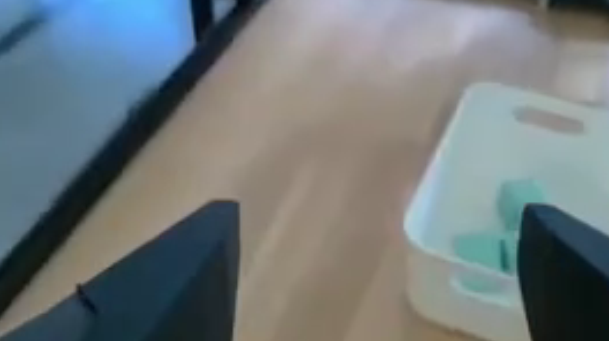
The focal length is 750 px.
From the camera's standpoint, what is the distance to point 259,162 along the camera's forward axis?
672 mm

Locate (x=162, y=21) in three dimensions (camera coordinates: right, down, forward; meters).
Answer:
(-0.475, -0.500, 2.474)

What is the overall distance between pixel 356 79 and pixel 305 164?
5.47 inches

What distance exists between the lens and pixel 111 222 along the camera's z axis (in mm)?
623

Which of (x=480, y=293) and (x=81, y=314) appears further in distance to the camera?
(x=480, y=293)

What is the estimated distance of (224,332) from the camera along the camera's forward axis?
0.314 ft

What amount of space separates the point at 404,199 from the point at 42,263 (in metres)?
0.296

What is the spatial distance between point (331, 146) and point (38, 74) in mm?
1784

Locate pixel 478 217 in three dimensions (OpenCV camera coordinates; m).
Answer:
(0.141, 0.038, 0.611)

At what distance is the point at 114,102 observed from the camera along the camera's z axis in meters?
2.140

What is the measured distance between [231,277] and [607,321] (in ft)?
0.144

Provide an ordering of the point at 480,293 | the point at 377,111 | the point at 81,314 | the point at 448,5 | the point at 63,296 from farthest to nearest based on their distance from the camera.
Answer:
the point at 448,5 → the point at 377,111 → the point at 63,296 → the point at 480,293 → the point at 81,314

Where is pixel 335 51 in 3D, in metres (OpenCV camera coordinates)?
(0.034, -0.129, 0.799)

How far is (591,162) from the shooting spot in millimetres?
624

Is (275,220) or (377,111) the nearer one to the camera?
(275,220)

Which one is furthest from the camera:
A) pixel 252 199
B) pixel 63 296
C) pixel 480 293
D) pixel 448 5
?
pixel 448 5

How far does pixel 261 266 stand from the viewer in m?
0.587

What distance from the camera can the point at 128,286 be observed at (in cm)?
7.9

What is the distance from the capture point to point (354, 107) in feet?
2.393

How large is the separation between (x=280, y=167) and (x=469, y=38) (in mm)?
290

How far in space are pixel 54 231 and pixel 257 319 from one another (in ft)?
0.610

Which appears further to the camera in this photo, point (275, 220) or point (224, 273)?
point (275, 220)

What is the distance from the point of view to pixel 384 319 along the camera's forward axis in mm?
548
